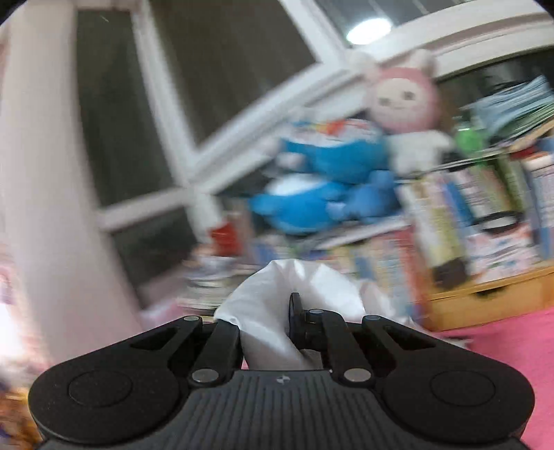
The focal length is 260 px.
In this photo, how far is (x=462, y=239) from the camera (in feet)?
1.36

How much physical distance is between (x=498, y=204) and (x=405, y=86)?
287 mm

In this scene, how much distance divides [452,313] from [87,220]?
0.97m

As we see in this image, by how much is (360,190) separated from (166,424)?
0.50 m

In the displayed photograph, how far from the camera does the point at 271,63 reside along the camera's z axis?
66.9 cm

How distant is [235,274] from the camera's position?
627mm

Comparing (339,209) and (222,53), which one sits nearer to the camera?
(339,209)

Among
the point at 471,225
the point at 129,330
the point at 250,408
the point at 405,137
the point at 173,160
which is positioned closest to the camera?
the point at 250,408

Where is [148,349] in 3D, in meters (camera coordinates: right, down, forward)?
(-0.042, 0.035, 0.069)

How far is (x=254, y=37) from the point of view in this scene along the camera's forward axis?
66.7 cm

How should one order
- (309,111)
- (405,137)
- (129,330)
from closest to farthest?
1. (405,137)
2. (309,111)
3. (129,330)

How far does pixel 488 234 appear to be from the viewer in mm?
336

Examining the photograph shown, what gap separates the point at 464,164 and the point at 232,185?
0.71 m

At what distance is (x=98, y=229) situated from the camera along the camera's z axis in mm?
663

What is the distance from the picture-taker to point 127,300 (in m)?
0.69

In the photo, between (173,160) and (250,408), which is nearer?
(250,408)

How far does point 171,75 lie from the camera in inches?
34.81

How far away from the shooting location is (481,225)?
13.73 inches

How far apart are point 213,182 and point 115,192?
1.192 feet

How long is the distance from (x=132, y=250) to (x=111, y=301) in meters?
0.19

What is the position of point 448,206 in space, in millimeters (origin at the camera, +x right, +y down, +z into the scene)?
(316, -63, 418)

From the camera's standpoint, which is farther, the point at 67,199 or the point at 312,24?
the point at 67,199

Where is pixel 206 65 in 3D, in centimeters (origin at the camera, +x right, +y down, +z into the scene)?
(-28.6, -66.4, 80.5)
